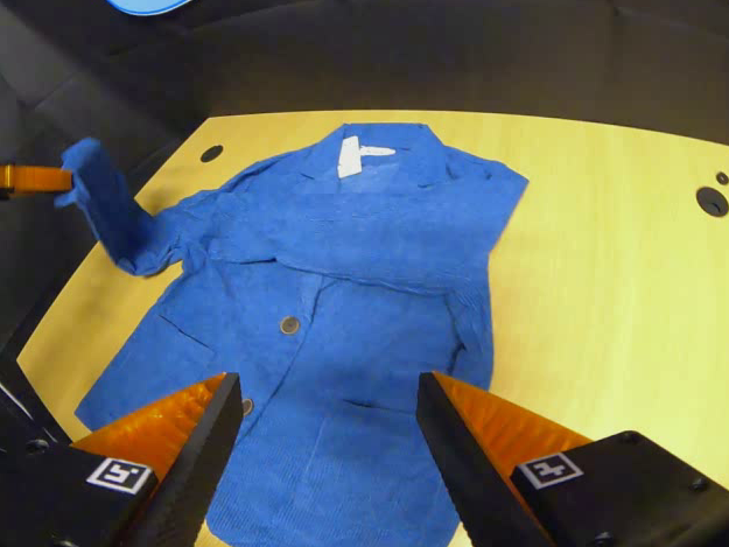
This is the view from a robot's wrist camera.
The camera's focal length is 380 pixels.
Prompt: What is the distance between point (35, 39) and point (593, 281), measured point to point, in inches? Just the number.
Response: 46.8

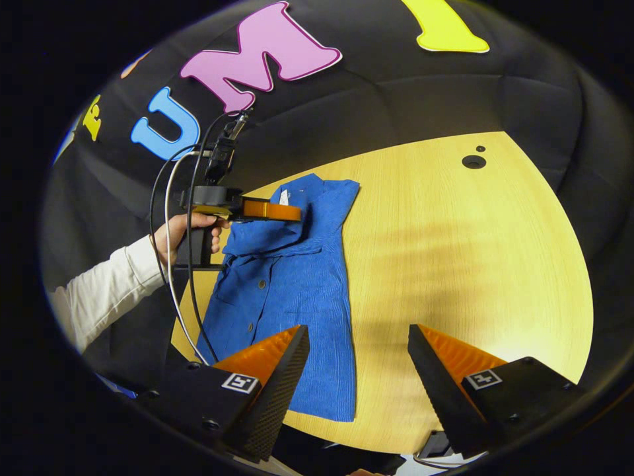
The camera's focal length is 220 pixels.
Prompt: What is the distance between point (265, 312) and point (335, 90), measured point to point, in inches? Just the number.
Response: 21.9

